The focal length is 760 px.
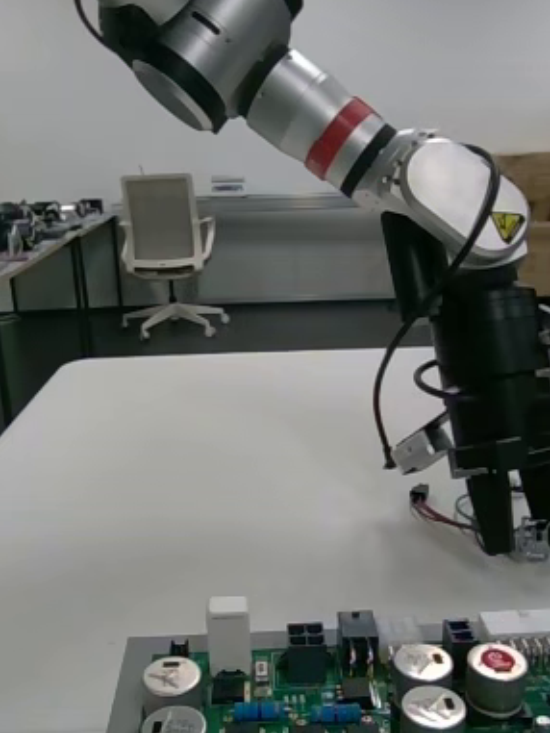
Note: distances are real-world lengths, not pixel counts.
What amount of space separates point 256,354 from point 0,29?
4442mm

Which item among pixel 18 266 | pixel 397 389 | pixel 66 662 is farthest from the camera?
pixel 18 266

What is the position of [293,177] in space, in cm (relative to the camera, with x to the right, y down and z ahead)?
(12.1, -122.8, 508.8)

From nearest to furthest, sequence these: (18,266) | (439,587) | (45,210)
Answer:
(439,587) < (18,266) < (45,210)

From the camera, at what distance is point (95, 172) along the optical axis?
16.523 feet

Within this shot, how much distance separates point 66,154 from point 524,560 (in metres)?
4.913

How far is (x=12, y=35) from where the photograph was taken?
4839 millimetres

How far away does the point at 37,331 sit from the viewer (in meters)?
4.730

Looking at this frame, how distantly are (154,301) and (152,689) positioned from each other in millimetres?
4999

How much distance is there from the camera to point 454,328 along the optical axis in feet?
1.953

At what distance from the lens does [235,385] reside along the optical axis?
109.5cm

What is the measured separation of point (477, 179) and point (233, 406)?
0.501m

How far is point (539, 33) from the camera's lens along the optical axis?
16.320 feet

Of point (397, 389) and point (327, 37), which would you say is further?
point (327, 37)

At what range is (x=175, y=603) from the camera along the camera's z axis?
1.782 ft

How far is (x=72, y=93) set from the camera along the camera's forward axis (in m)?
4.927

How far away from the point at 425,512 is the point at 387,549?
0.231 ft

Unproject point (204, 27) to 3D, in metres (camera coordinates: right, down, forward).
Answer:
(-0.051, -0.244, 0.568)

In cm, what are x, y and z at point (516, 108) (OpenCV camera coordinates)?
(158.3, -168.1, 508.4)

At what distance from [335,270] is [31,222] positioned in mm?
2188

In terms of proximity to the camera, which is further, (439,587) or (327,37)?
(327,37)

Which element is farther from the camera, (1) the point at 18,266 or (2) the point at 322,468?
(1) the point at 18,266

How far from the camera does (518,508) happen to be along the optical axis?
638 mm
